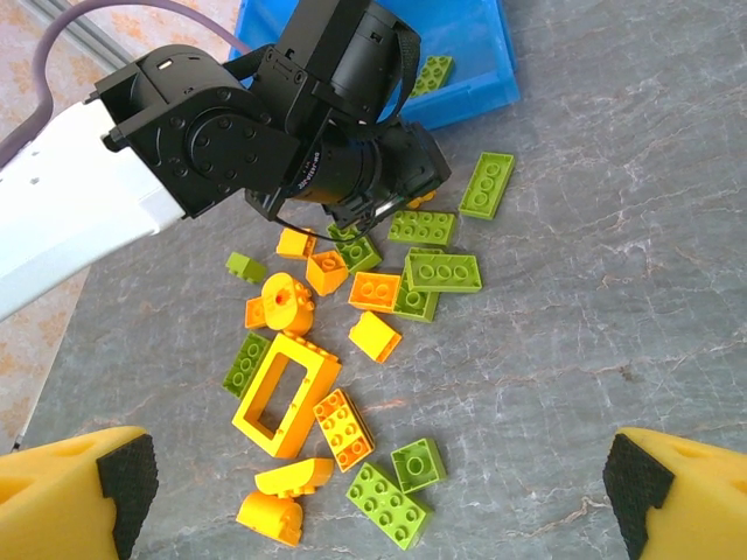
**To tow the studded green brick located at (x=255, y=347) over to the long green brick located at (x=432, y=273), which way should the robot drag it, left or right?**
Right.

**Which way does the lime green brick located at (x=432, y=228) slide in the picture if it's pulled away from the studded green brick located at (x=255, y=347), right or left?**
Right.

